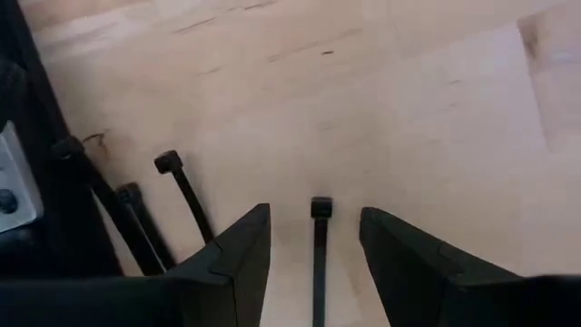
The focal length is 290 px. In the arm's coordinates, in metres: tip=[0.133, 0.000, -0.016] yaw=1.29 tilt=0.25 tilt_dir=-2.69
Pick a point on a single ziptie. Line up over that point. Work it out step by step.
Single ziptie: pixel (320, 250)
Going straight down, the gripper lands at: (319, 218)
Error right in the image ≈ 0.000 m
Error up in the image ≈ -0.009 m
Image right, in the arm's axes = (cos(yaw), sin(yaw)) = (cos(1.29), sin(1.29)) = (0.277, 0.961)
Image up, in the arm's axes = (-sin(yaw), cos(yaw)) = (-0.961, 0.277)
Move = error right × image right + error up × image up = 0.000 × (0.277, 0.961) + (-0.009) × (-0.961, 0.277) = (0.009, -0.002) m
New position = tip + move = (0.133, 0.000) + (0.009, -0.002) = (0.142, -0.002) m
Distance to move = √(0.009² + (-0.002)²) = 0.009 m
Lined up before the move (within 0.02 m)? 0.009 < 0.02, so yes
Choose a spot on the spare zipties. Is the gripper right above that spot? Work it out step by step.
Spare zipties: pixel (146, 222)
Going straight down, the gripper lands at: (319, 218)
Error right in the image ≈ -0.069 m
Error up in the image ≈ -0.004 m
Image right, in the arm's axes = (cos(yaw), sin(yaw)) = (cos(1.29), sin(1.29)) = (0.277, 0.961)
Image up, in the arm's axes = (-sin(yaw), cos(yaw)) = (-0.961, 0.277)
Move = error right × image right + error up × image up = -0.069 × (0.277, 0.961) + (-0.004) × (-0.961, 0.277) = (-0.015, -0.067) m
New position = tip + move = (0.133, 0.000) + (-0.015, -0.067) = (0.118, -0.067) m
Distance to move = √((-0.015)² + (-0.067)²) = 0.069 m
Lined up (within 0.02 m)? 0.069 ≥ 0.02, so no
